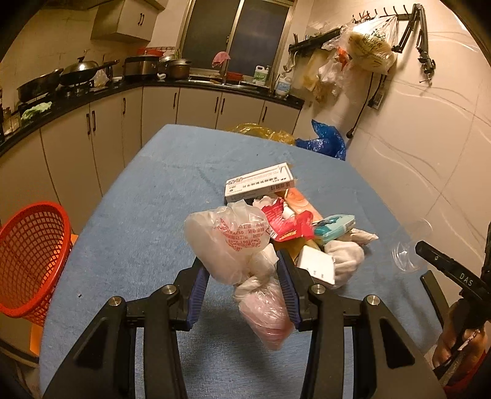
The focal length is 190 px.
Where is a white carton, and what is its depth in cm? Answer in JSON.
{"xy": [259, 182], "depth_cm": 29.5}
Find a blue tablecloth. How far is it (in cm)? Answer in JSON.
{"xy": [147, 190], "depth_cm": 27.8}
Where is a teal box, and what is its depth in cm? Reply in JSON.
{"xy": [334, 226], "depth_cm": 23.3}
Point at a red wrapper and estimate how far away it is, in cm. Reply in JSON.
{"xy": [285, 224], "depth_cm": 22.4}
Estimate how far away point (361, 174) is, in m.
0.747
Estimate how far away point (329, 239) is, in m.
0.224
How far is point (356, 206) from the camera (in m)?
0.411
